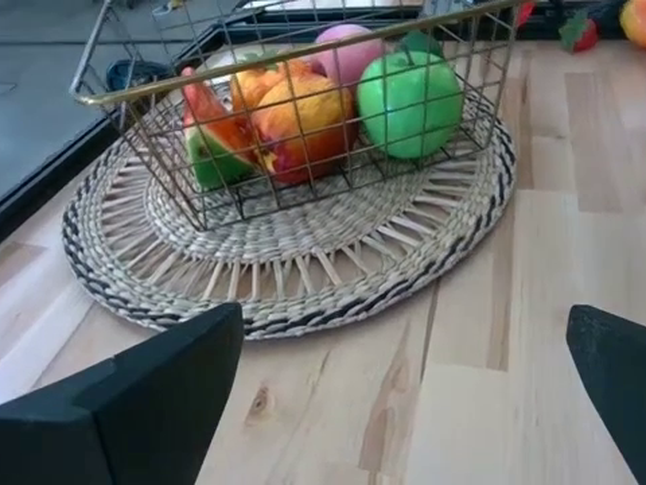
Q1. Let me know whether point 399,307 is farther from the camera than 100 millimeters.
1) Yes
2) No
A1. 1)

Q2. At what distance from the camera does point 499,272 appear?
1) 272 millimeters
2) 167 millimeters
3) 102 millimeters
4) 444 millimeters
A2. 1)

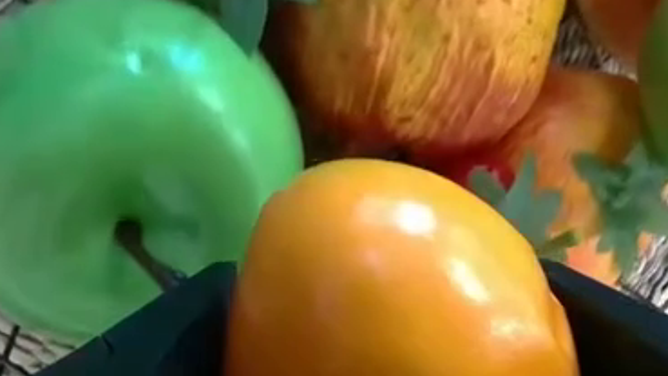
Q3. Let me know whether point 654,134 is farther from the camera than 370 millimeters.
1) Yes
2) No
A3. 2)

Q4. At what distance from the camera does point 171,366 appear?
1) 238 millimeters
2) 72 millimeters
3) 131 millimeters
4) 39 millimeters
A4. 2)

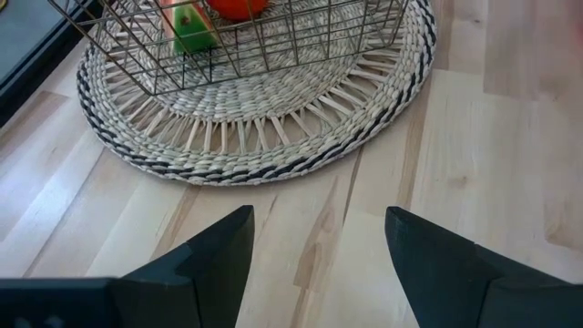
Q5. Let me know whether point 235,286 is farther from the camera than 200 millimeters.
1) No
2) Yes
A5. 1)

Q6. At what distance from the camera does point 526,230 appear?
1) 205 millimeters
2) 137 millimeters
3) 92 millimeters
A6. 1)

